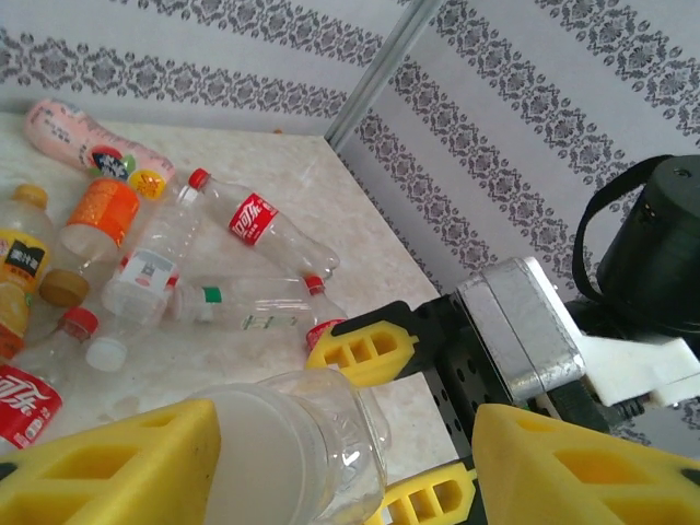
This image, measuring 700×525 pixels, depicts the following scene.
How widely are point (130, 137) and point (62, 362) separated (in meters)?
0.39

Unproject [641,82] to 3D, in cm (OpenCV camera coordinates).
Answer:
(43.8, -26.9, 62.3)

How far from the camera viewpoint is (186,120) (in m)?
0.73

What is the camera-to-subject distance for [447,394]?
0.21 metres

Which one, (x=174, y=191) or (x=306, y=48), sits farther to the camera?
(x=306, y=48)

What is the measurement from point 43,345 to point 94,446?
36.2cm

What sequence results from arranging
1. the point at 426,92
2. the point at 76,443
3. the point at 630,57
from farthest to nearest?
the point at 426,92, the point at 630,57, the point at 76,443

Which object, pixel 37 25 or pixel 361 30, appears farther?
pixel 361 30

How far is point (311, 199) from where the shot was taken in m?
0.79

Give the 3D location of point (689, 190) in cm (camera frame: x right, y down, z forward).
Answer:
(13.3, -2.9, 16.4)

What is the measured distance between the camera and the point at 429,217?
896 mm

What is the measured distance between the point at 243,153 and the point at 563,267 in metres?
0.59

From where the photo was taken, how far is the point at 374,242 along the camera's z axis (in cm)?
81.7

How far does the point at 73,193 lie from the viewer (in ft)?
1.72

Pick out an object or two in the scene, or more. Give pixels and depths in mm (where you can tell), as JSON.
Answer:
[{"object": "clear bottle", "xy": [296, 454]}, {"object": "silver metal block", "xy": [523, 328], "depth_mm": 132}]

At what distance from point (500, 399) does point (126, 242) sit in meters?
0.45

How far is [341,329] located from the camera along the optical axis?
8.03 inches

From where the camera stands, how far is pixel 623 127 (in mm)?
647
